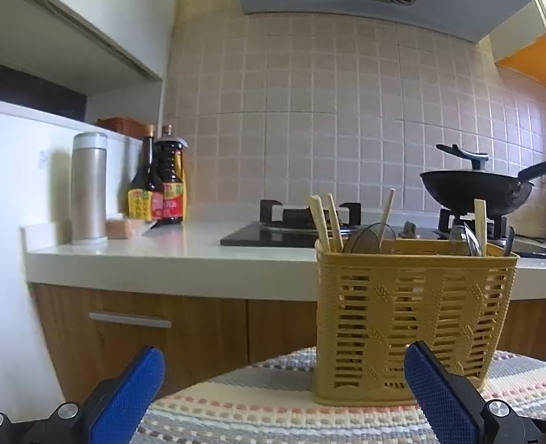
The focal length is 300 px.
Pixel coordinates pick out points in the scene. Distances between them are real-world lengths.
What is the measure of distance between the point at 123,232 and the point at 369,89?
0.833 meters

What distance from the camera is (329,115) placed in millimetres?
905

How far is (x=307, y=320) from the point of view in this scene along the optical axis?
357 mm

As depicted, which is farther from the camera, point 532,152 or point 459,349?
point 532,152

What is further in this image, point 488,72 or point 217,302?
point 488,72

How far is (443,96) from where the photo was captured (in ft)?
2.839

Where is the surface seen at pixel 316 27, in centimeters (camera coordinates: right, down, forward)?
(14.0, -68.4, 88.1)

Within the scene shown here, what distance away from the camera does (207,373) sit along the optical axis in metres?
0.383

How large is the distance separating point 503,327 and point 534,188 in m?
0.899

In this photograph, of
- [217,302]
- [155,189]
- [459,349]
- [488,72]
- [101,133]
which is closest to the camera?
[459,349]

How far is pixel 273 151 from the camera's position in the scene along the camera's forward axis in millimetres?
928

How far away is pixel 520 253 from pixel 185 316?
592 mm

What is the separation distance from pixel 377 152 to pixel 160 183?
2.140 feet

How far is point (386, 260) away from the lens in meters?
0.209

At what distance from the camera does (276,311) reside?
0.360 metres

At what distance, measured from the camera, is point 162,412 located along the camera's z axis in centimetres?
21.8

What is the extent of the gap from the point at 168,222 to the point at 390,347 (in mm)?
706

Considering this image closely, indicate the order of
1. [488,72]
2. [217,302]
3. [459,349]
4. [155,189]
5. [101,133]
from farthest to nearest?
1. [488,72]
2. [155,189]
3. [101,133]
4. [217,302]
5. [459,349]

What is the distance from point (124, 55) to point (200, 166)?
443 mm

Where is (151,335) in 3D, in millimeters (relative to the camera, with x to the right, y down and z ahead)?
(-176, 156, 381)

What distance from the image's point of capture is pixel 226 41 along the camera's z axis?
90.7cm

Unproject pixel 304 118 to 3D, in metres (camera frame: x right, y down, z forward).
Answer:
(0.096, -0.332, 0.912)

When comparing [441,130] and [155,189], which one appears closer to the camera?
[155,189]
